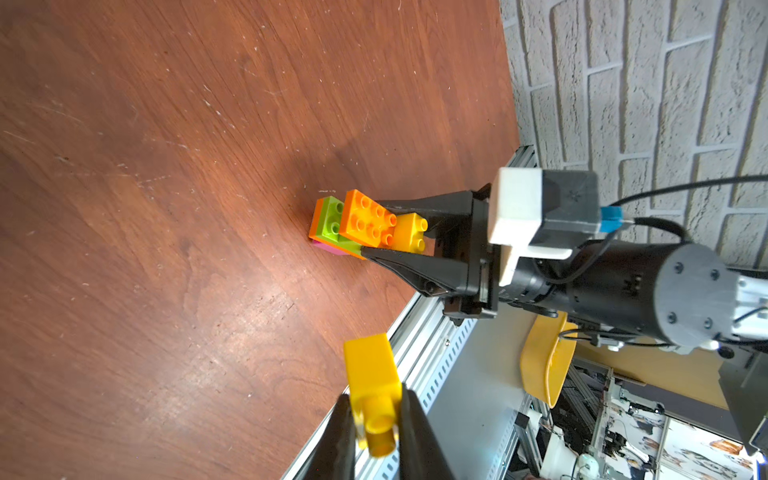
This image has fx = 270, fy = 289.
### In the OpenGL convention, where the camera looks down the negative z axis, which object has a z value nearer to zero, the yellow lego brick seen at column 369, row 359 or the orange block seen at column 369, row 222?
the yellow lego brick

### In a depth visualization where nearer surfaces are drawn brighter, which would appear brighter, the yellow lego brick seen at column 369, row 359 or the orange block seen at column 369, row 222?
the yellow lego brick

